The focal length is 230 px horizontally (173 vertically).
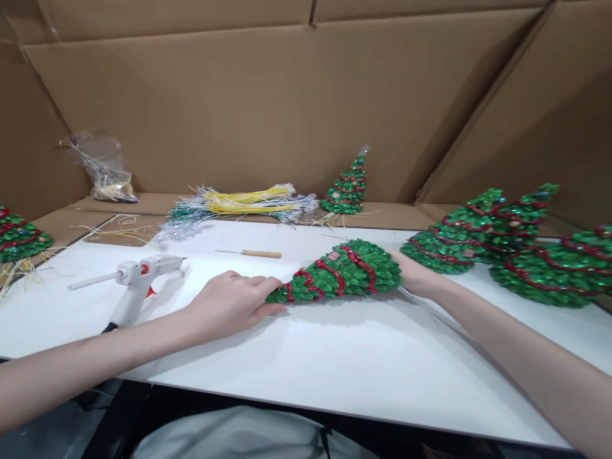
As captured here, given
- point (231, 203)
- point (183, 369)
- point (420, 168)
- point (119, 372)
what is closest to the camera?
point (119, 372)

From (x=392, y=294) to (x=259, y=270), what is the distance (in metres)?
0.201

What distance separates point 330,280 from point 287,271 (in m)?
0.098

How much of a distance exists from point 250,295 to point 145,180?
1.970 feet

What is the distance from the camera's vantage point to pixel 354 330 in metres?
0.306

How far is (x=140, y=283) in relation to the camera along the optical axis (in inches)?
9.01

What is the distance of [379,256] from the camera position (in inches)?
12.60

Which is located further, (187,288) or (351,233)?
(351,233)

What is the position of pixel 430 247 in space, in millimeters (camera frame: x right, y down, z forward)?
(191, 42, 450)

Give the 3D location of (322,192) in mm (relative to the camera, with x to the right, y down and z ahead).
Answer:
(38, -135, 676)

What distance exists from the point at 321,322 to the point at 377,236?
301mm

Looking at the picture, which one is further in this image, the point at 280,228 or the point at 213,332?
the point at 280,228

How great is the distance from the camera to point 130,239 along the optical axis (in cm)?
38.5

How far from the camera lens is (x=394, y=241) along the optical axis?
1.750 feet

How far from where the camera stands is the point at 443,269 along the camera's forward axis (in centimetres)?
45.2

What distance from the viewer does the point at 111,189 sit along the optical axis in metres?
0.497

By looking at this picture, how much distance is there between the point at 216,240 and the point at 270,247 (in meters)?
0.113

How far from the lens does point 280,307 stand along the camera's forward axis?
0.285 metres

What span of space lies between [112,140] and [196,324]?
0.666 m

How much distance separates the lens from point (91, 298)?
0.832 ft

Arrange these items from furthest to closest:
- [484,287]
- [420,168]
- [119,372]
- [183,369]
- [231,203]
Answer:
1. [420,168]
2. [231,203]
3. [484,287]
4. [183,369]
5. [119,372]

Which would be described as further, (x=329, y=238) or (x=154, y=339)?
(x=329, y=238)

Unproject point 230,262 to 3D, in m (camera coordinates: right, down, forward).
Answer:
(-0.131, 0.079, 0.381)
